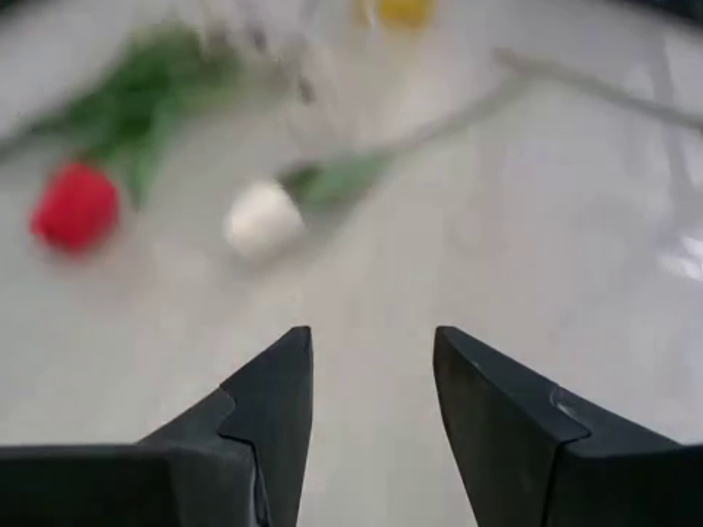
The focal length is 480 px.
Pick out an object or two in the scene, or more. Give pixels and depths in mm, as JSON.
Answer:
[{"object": "red tulip", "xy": [76, 205], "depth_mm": 231}]

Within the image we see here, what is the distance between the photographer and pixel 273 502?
6.8 cm

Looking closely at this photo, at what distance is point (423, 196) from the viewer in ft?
1.02

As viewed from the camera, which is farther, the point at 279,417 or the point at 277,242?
the point at 277,242

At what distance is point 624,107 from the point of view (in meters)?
0.42

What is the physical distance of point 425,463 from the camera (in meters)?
0.22

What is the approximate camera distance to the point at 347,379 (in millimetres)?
233

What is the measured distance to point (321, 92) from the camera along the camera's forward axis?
34.6 cm

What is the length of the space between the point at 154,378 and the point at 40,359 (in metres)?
0.05

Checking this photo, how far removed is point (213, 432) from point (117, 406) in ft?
0.56

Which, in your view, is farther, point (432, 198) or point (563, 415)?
point (432, 198)

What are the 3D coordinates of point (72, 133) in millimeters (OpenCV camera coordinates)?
(-165, -76, 271)

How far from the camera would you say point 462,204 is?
0.32 m

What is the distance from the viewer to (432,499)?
212 millimetres

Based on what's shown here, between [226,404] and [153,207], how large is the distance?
221 millimetres

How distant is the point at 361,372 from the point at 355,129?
176 millimetres

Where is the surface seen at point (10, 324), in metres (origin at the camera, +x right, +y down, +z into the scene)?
(-0.158, 0.028, 0.211)

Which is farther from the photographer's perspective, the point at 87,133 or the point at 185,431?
the point at 87,133
